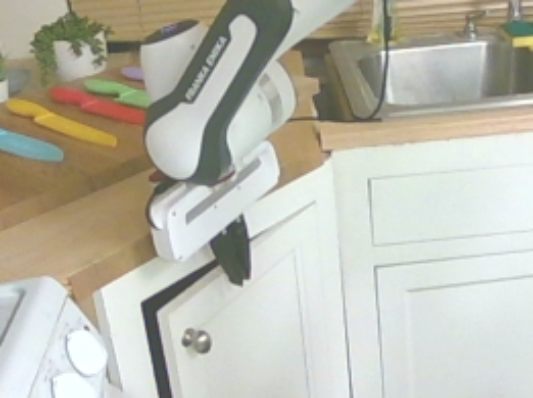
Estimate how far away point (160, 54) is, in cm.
87.6
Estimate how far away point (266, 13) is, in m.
0.693
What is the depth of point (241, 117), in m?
0.820
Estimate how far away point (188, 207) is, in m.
0.949
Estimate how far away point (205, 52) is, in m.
0.737
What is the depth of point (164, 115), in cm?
78.8
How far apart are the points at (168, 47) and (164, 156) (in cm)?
13.7
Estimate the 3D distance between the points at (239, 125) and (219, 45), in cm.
11.4
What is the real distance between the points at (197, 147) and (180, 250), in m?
0.206
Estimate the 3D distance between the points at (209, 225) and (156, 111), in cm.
22.3
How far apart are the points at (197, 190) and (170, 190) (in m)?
0.032
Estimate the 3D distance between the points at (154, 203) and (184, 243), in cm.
6.5
